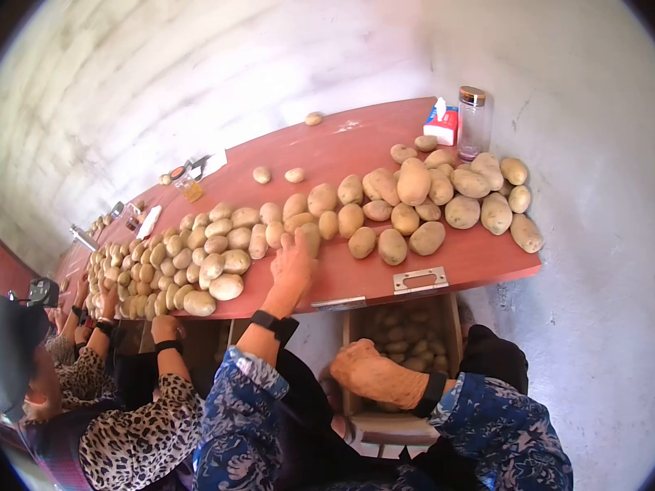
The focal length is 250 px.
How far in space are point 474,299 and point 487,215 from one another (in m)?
0.453

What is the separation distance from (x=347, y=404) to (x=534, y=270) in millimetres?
496

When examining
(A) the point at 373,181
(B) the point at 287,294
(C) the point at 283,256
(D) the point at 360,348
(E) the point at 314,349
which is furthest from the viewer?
(E) the point at 314,349

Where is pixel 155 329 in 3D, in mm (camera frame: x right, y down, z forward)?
(-373, 178, 428)

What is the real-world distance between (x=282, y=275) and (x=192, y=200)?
0.614 metres

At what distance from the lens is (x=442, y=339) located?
637 millimetres

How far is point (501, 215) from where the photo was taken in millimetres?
402

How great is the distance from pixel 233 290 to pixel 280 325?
0.515ft

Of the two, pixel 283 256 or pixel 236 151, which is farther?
pixel 236 151

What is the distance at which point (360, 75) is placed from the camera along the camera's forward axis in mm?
751

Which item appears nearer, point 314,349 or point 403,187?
point 403,187

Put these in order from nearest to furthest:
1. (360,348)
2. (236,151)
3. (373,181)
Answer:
(360,348) → (373,181) → (236,151)

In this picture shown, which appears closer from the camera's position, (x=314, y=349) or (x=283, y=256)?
(x=283, y=256)

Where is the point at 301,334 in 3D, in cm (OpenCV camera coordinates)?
(-9.2, 31.0, 83.9)

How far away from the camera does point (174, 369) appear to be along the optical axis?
37.7cm

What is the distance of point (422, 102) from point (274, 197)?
0.655 metres

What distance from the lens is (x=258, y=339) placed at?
1.051 ft

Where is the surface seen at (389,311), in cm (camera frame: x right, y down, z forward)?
(21.4, 23.0, 83.7)

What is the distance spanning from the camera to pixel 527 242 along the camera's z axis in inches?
14.55

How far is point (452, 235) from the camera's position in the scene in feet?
1.505

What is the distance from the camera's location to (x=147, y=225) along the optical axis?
0.827m

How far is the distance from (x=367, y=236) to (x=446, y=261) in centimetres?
15.9

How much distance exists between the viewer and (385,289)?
442mm
